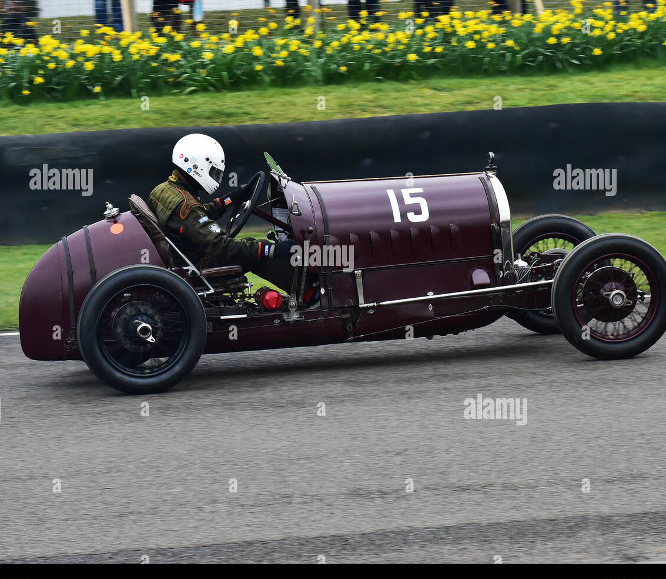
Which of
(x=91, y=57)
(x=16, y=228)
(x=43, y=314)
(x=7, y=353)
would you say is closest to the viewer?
(x=43, y=314)

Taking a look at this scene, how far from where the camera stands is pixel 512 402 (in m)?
5.83

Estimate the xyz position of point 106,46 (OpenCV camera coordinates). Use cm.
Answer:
(-249, -267, 1225)

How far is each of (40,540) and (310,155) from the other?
6.36 meters

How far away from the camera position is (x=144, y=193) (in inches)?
396

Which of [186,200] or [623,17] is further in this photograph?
[623,17]

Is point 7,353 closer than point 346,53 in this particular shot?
Yes

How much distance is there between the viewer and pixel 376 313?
6.65 m

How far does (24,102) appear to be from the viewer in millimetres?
11788

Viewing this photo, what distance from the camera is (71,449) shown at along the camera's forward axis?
5.39 metres

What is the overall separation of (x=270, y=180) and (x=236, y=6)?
6.04 metres

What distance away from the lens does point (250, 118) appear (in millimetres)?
11289

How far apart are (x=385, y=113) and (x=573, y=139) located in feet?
6.67

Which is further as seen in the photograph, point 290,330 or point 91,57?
point 91,57

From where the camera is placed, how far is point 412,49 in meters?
12.2

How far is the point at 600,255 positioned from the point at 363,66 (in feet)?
19.8

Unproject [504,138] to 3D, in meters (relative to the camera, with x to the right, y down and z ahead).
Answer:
(1.55, -1.37, 10.17)

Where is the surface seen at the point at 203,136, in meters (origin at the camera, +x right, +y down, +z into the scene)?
(-0.80, -0.94, 6.86)

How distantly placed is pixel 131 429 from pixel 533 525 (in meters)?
2.33

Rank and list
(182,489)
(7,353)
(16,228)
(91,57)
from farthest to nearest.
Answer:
(91,57)
(16,228)
(7,353)
(182,489)

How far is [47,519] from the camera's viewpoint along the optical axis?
4.45m

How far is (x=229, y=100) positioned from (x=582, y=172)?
3.77 m

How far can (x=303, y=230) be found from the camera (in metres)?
6.61
